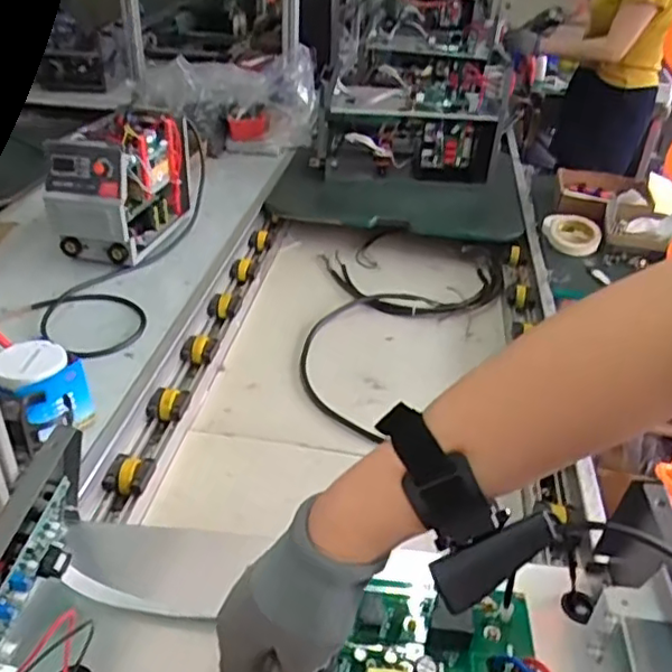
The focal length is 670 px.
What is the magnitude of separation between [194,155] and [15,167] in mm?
709

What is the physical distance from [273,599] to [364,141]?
1.630m

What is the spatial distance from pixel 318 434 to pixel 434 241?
72.8 centimetres

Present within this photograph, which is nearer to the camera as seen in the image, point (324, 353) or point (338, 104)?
point (324, 353)

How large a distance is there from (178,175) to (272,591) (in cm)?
121.8

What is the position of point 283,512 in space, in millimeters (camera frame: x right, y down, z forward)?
(-73, 247, 939)

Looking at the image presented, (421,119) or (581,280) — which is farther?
(421,119)

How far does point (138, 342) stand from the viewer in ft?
3.620

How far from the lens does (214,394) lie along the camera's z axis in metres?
1.117

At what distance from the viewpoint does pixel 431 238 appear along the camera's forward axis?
160.0cm

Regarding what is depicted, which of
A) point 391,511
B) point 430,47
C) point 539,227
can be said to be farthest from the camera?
point 430,47

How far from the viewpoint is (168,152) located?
4.570 ft

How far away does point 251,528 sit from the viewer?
36.06 inches

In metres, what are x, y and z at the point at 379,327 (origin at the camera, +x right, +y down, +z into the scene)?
(0.087, -0.017, 1.355)

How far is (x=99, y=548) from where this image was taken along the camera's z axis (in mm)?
534

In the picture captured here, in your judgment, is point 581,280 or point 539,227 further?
point 539,227

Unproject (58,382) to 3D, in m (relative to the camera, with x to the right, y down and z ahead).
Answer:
(-0.346, 0.058, 0.839)

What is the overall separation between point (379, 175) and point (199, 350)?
0.931 m

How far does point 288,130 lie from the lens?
6.211 feet

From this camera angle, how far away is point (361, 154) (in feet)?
6.153

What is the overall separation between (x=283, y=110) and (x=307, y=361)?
2.933 feet

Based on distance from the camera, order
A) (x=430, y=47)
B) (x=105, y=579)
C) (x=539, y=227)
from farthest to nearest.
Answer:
(x=430, y=47) → (x=539, y=227) → (x=105, y=579)

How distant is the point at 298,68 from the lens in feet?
6.335
